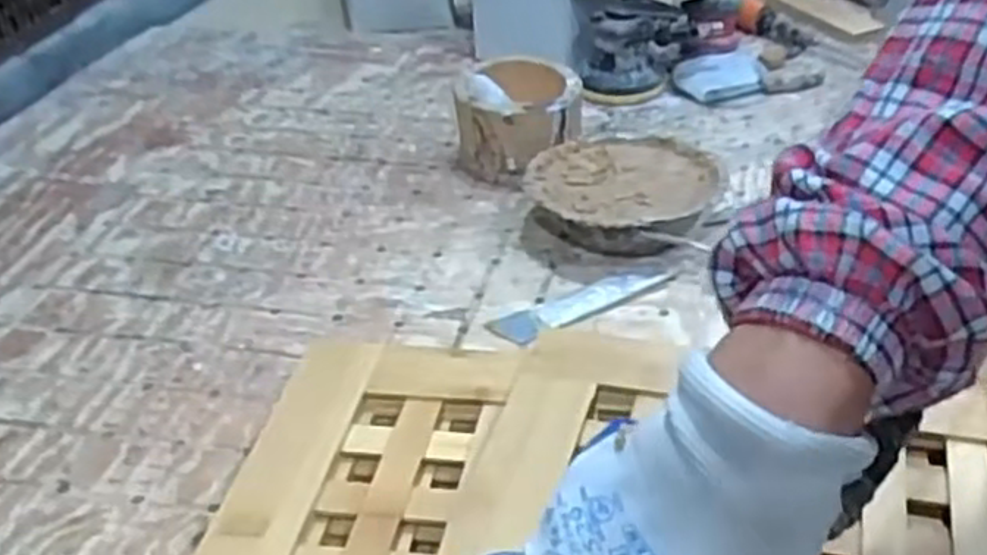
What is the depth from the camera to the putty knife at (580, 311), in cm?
78.0
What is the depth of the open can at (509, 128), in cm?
94.3
